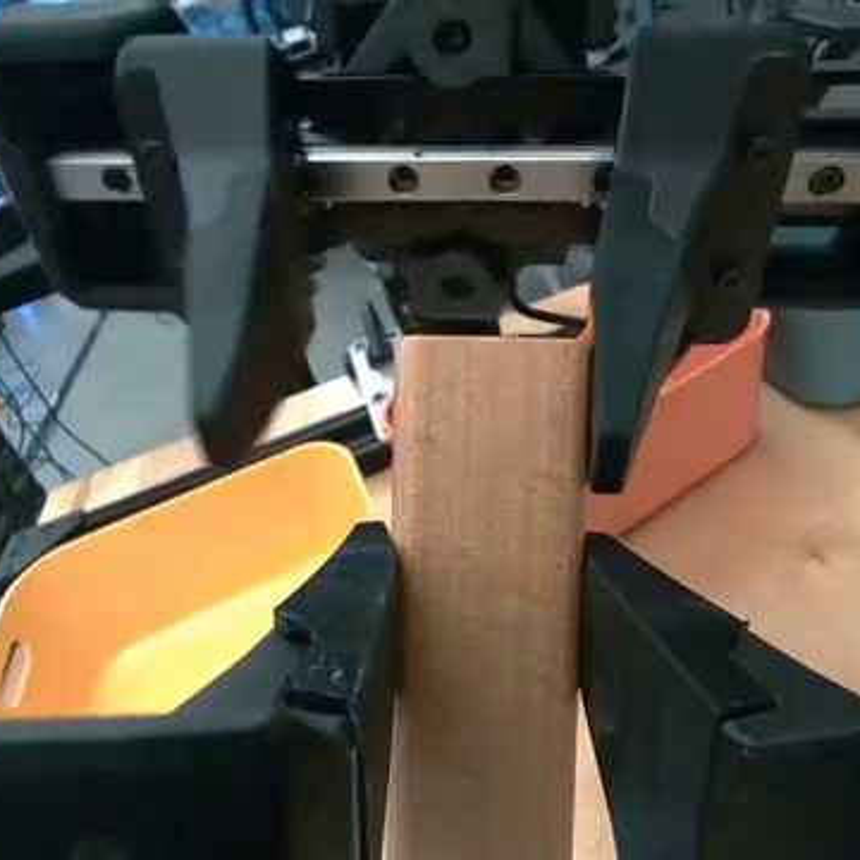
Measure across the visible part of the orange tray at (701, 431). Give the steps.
Physical size ≈ 13.0 cm
Edges: (632, 527), (768, 322)
Apparent size = √((768 - 632)² + (527 - 322)²) = 246 px
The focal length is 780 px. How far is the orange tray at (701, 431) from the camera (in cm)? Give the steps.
Distance from the camera = focal length × physical size / apparent size = 780 × 13.0 / 246 = 41.2 cm
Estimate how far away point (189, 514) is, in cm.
45.9
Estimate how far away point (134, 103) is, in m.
0.139
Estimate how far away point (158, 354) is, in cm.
350.0
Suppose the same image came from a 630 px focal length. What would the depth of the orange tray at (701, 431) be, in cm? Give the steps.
Distance from the camera = focal length × physical size / apparent size = 630 × 13.0 / 246 = 33.3 cm
